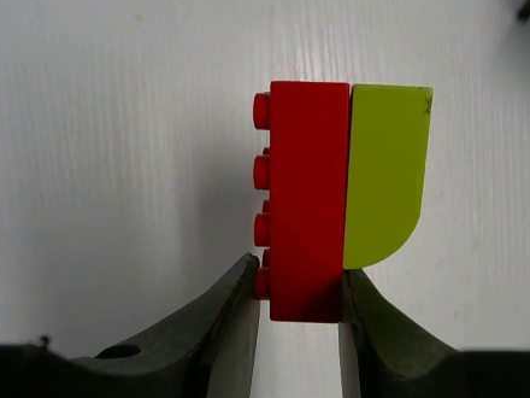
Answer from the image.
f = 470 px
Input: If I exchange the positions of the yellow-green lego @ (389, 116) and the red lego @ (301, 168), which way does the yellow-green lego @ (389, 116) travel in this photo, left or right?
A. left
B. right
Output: A
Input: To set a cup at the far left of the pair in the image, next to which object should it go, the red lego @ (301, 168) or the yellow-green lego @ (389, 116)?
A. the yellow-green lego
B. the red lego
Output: B
